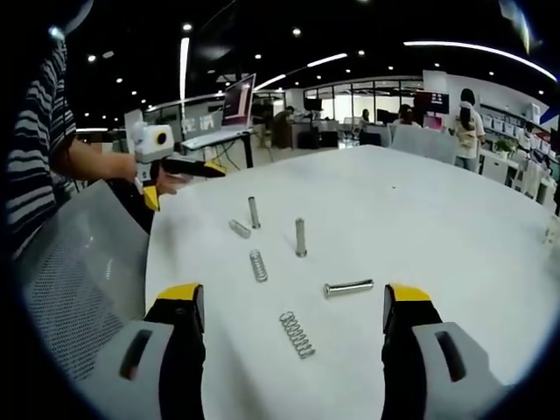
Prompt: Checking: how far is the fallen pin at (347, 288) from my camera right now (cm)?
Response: It's roughly 19.4 centimetres from the lens.

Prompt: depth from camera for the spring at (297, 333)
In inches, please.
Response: 6.0 inches.

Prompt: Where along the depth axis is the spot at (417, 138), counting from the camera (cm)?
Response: Looks like 90.8 centimetres.

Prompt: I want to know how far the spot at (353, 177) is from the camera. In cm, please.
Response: It's roughly 55.7 centimetres from the lens.

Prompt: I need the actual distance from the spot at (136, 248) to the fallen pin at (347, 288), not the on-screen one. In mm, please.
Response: The distance is about 384 millimetres.

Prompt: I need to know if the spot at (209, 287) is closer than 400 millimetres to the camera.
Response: Yes

